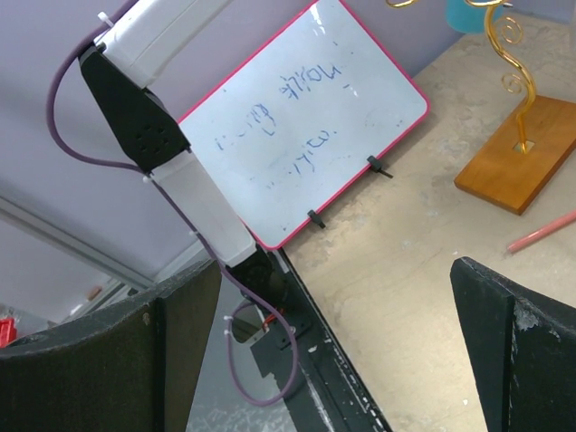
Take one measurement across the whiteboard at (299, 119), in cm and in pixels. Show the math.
Real size ≈ 29.2 cm
Edges: (247, 61), (353, 180)
Size in pixels = √((353 − 247)² + (180 − 61)²) = 159 px
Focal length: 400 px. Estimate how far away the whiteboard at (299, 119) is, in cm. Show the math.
Depth = focal length × real size ÷ size in pixels = 400 × 29.2 ÷ 159 = 73.5 cm
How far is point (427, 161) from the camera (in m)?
0.73
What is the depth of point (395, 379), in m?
0.54
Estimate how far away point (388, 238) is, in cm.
67.4
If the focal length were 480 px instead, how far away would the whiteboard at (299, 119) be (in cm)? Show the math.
Depth = focal length × real size ÷ size in pixels = 480 × 29.2 ÷ 159 = 88.2 cm
